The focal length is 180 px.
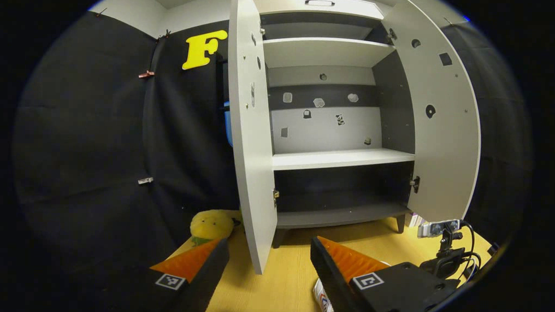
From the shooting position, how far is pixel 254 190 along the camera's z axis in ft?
0.87

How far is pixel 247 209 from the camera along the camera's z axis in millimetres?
237

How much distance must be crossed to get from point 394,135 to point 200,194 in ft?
3.32

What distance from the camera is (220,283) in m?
0.34

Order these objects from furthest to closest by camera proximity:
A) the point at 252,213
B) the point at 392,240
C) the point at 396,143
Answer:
1. the point at 396,143
2. the point at 392,240
3. the point at 252,213

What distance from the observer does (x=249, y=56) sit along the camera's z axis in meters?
0.27

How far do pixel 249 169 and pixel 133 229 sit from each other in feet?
2.76

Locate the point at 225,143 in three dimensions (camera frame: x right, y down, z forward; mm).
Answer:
(-273, -76, 896)

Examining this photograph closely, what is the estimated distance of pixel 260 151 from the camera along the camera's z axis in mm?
336

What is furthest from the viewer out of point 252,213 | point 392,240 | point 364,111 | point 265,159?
point 364,111

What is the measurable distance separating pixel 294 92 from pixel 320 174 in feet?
1.34

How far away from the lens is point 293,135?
71.7 centimetres

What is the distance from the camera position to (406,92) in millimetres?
427

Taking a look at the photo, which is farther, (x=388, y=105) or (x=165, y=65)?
(x=165, y=65)

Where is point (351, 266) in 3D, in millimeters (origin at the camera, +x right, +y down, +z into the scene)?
(51, 83, 87)

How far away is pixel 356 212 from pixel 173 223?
38.24 inches

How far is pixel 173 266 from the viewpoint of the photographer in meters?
0.08

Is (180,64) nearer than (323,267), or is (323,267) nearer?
(323,267)

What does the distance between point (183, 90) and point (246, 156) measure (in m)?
0.90

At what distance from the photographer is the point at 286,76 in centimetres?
67.2

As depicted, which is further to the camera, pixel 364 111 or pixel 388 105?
pixel 364 111

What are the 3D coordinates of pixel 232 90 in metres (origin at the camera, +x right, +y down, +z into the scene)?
(-0.060, -0.101, 0.218)

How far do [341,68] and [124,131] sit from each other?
1.09 m
